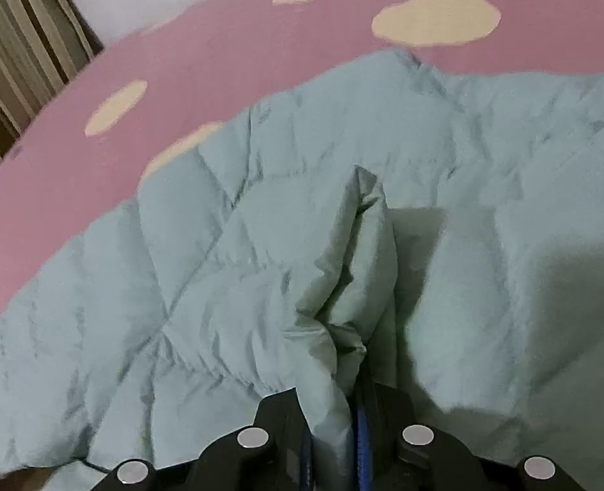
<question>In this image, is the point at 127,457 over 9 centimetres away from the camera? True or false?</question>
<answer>true</answer>
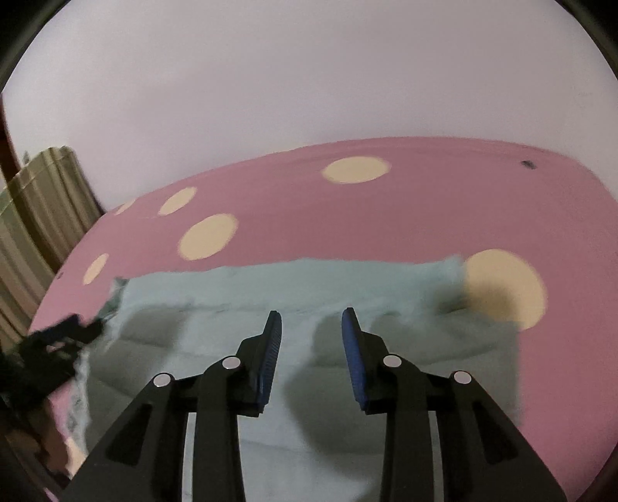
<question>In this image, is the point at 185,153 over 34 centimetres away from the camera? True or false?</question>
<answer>true</answer>
